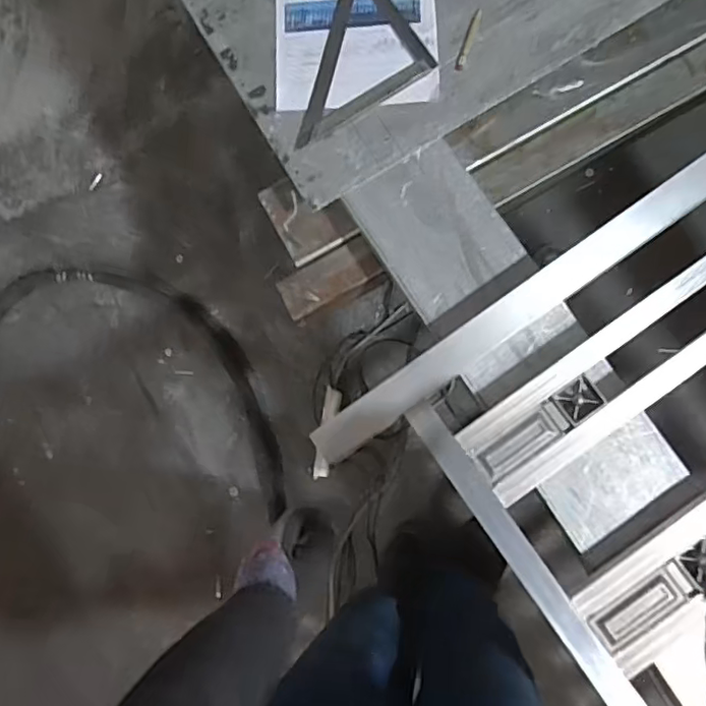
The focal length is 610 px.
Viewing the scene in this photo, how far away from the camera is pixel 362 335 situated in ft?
4.48

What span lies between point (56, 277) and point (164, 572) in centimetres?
71.0

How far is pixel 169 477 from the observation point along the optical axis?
4.555ft

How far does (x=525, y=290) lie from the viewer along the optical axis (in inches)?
27.14

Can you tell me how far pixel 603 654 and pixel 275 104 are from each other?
0.73 meters

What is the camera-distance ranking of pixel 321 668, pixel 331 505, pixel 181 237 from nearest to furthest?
1. pixel 321 668
2. pixel 331 505
3. pixel 181 237

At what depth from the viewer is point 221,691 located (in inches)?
17.29

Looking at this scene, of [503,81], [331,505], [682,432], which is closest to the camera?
[503,81]

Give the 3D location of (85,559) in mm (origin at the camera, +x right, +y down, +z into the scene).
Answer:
(-591, 458, 1408)

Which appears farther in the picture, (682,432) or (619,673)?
(682,432)

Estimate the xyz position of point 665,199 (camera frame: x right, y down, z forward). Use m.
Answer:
(0.351, -0.172, 0.663)

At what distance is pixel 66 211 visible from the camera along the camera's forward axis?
1.48 metres

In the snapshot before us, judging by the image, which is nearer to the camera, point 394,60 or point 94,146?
point 394,60

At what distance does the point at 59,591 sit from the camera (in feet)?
4.63

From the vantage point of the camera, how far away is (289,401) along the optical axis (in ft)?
4.47

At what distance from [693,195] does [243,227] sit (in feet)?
3.28

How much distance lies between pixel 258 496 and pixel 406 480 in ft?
1.06

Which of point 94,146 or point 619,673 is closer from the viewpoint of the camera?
point 619,673

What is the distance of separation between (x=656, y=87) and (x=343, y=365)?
815 millimetres

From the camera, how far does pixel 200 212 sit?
4.735ft

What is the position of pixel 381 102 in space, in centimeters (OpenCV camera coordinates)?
(3.8, -31.7, 76.5)

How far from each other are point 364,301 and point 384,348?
4.46 inches

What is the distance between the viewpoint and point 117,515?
1406 millimetres
